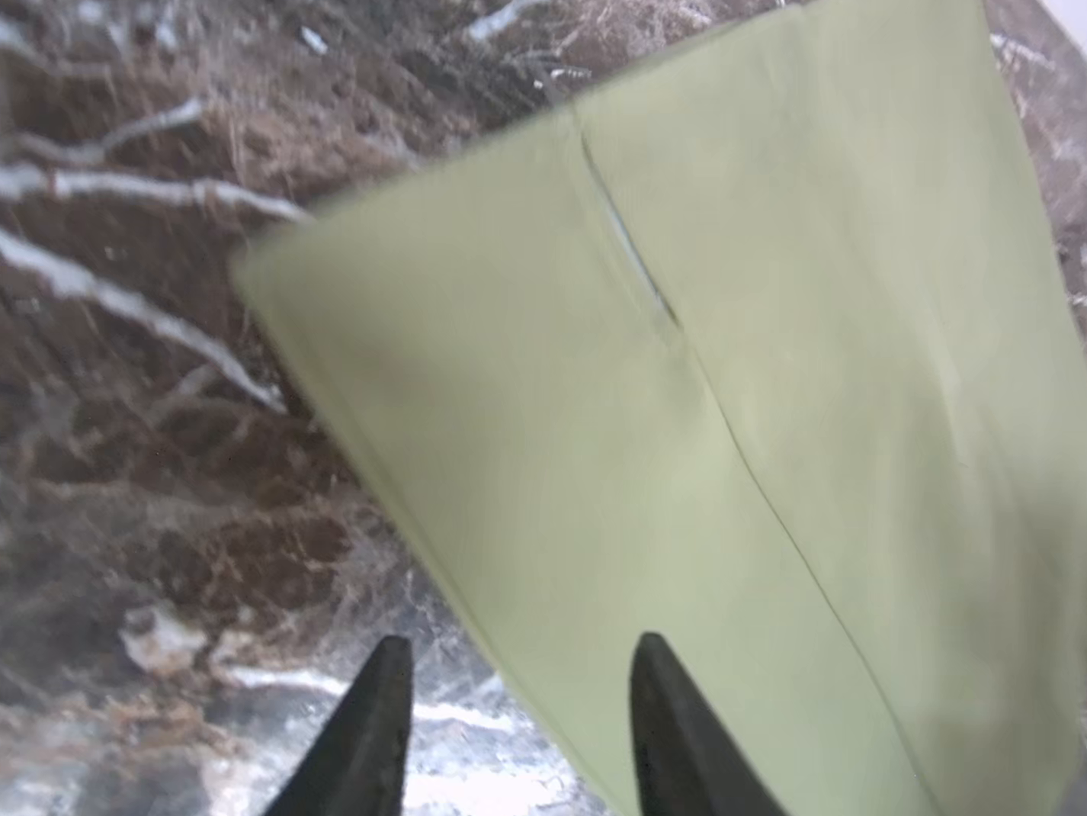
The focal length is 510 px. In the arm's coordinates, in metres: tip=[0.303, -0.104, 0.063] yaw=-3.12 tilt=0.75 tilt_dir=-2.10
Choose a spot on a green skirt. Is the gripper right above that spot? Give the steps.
Green skirt: at (743, 393)
Going straight down, the gripper lands at: (425, 599)
Error right in the image ≈ 0.121 m
Error up in the image ≈ 0.058 m
Image right, in the arm's axes = (cos(yaw), sin(yaw)) = (cos(-3.12), sin(-3.12)) = (-1.000, -0.022)
Image up, in the arm's axes = (-sin(yaw), cos(yaw)) = (0.022, -1.000)
Move = error right × image right + error up × image up = 0.121 × (-1.000, -0.022) + 0.058 × (0.022, -1.000) = (-0.120, -0.061) m
New position = tip + move = (0.303, -0.104) + (-0.120, -0.061) = (0.183, -0.165) m
Length of the move = √((-0.120)² + (-0.061)²) = 0.135 m
Lined up (within 0.02 m)? 0.135 ≥ 0.02, so no
